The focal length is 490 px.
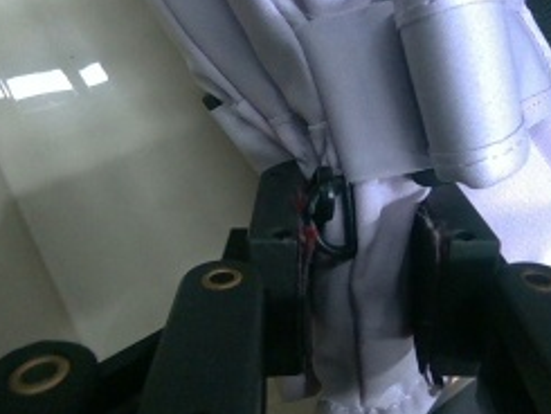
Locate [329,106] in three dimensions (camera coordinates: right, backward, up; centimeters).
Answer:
(0.9, -8.2, 1.7)

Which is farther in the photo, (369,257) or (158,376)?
(369,257)

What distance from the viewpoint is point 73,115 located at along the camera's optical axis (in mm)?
151

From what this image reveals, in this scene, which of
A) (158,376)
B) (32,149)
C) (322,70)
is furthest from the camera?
(32,149)

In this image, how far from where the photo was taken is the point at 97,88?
0.15 meters

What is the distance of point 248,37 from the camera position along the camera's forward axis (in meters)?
0.09

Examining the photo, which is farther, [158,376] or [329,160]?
[329,160]

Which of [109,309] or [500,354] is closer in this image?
[500,354]

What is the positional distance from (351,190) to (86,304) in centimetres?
9.8

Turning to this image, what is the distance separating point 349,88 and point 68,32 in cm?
11.2

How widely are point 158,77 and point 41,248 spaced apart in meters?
0.06

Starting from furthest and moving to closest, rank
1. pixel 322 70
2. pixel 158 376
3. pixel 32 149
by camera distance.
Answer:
pixel 32 149 → pixel 322 70 → pixel 158 376

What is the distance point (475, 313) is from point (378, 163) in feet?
0.09

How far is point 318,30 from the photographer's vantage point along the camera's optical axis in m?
0.08

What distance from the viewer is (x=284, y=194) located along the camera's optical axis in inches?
3.47

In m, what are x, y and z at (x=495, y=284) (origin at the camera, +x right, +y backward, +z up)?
(0.032, -0.069, -0.011)

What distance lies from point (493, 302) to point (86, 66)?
136mm

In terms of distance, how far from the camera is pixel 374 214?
8.4 cm

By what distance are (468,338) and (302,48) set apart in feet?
0.18

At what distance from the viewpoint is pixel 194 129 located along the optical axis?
162 mm

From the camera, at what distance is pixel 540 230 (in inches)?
3.87

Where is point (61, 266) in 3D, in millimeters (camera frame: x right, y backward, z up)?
(-62, -146, -17)

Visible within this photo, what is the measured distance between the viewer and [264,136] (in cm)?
10.0
